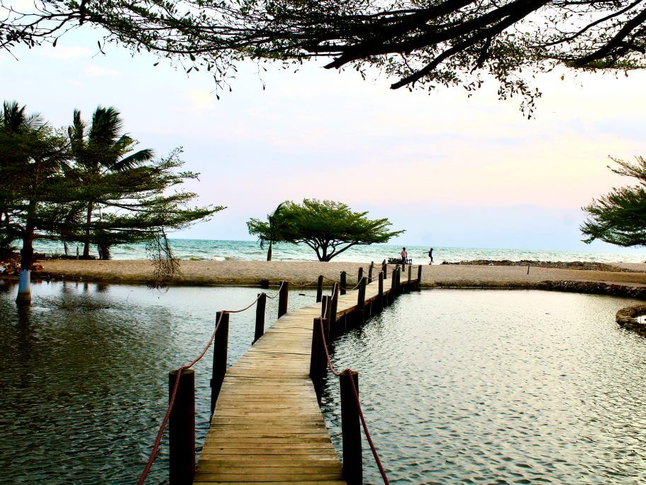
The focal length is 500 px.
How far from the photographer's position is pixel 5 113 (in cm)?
3154

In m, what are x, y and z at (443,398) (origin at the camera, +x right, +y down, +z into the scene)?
(2.12, 2.73, 8.81)

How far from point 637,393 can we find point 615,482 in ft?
14.1

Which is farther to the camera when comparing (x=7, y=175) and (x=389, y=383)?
(x=7, y=175)

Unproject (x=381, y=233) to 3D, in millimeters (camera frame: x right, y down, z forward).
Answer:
(5348, -842, 46039)

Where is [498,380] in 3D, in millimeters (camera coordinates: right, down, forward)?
(3532, 2777, 10040)

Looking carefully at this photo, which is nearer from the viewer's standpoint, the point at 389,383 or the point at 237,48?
the point at 237,48

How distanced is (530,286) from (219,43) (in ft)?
98.4

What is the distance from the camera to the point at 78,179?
19.7 meters

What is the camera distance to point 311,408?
6.41 m

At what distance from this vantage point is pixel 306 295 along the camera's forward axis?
2515 centimetres

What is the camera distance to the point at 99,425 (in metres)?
7.11

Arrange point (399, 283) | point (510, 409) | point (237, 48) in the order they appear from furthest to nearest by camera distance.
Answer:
point (399, 283) → point (510, 409) → point (237, 48)

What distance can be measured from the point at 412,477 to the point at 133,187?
742 inches

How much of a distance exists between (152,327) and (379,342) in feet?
22.5

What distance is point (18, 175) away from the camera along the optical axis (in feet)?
60.4

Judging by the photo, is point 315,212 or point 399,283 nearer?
point 399,283

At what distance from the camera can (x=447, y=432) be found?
7.21 metres

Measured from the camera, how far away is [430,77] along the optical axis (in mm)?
6213

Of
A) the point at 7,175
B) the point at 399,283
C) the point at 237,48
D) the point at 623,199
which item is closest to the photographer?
the point at 237,48

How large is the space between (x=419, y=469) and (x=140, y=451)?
3.47 m

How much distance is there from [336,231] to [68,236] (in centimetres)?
2642

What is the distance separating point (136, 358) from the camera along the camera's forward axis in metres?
11.1
